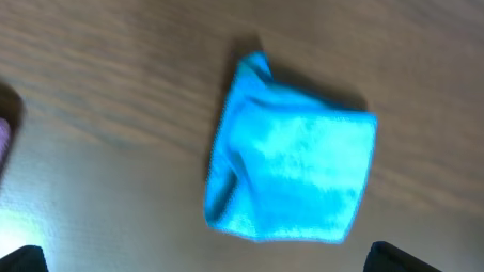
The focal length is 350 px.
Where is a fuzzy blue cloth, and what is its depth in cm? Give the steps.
Pixel: (293, 142)
Opposite edges: (266, 240), (309, 95)
Apparent size = √((309 - 266)² + (240 - 95)²) = 151 px
Actual size ≈ 12.7 cm
Depth = focal length × actual size / apparent size = 350 × 12.7 / 151 = 29.4 cm
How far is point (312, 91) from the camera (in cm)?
33.5
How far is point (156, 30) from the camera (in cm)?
29.4
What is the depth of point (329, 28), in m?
0.33
